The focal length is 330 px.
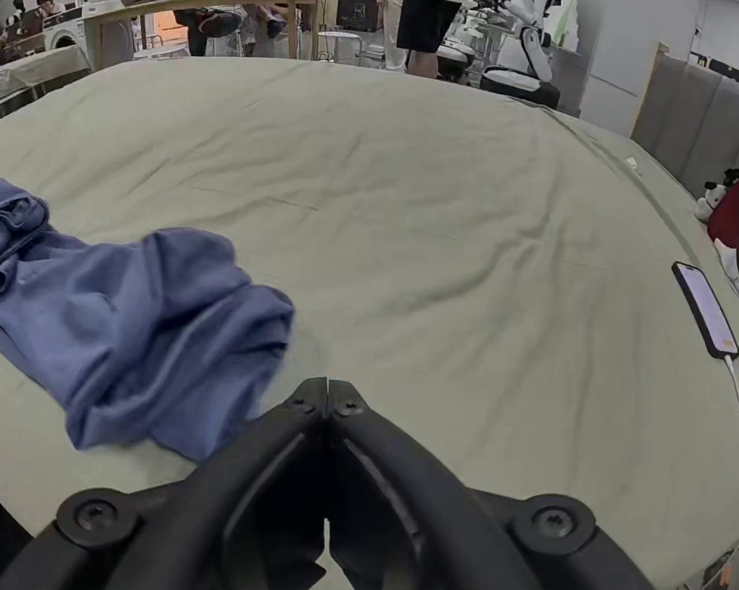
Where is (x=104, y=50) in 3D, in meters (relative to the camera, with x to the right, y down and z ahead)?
(-1.942, -1.725, 1.406)

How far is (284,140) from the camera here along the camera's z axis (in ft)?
1.345

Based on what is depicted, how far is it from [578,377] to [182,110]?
2.224ft

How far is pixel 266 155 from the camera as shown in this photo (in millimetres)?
374

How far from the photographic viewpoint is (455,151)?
1.517 ft

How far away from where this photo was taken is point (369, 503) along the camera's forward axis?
65 millimetres

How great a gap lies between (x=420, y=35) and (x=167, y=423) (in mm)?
2000

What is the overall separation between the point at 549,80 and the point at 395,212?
299.5 centimetres

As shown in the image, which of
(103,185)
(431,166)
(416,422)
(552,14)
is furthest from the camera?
(552,14)

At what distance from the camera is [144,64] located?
77.9 centimetres

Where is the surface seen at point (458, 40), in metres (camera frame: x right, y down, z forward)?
(1.270, -3.229, 3.349)

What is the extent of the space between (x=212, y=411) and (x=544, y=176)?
0.530m

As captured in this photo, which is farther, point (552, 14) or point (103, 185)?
point (552, 14)

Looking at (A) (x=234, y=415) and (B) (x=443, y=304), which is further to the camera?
(B) (x=443, y=304)

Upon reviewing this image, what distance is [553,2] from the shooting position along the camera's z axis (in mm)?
1665

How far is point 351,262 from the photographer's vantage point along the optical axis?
0.888 ft

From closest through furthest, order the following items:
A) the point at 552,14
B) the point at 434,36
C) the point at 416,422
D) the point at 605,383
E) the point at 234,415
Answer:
the point at 234,415
the point at 416,422
the point at 605,383
the point at 434,36
the point at 552,14

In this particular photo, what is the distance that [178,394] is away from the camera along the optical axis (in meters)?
0.141

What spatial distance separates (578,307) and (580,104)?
10.221ft

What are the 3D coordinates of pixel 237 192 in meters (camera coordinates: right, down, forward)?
(-0.136, -0.103, 0.311)

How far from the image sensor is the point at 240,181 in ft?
1.074

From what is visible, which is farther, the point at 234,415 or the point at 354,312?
the point at 354,312

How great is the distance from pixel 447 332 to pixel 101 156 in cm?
48.8
